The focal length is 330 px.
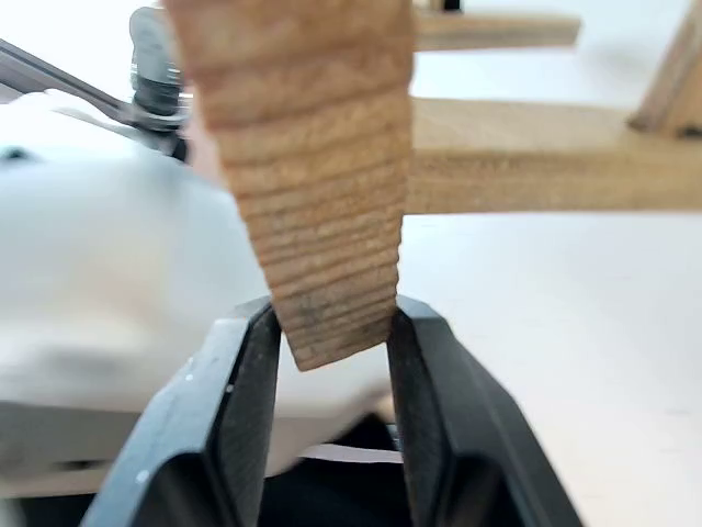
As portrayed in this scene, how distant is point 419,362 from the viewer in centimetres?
6.8

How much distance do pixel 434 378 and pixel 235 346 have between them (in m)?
0.041

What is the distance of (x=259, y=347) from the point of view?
75 millimetres

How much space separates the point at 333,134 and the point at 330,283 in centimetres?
3.2

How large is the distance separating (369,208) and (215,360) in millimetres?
43

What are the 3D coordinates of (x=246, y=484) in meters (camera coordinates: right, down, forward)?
(-0.019, 0.039, 0.065)

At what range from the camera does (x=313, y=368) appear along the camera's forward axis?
95mm

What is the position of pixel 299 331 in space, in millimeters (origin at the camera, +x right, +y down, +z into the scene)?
(-11, 12, 84)

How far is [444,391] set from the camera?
6.1cm

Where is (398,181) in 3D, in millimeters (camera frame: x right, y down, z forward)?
(10, -20, 65)

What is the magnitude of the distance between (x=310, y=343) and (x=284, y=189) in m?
0.042

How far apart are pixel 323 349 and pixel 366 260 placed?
0.098 feet

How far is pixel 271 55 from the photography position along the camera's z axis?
47 mm

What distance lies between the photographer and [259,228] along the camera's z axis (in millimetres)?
64

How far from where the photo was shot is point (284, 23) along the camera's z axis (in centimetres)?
4.4

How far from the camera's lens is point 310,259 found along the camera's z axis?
0.231ft

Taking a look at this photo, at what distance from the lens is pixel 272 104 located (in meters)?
0.051
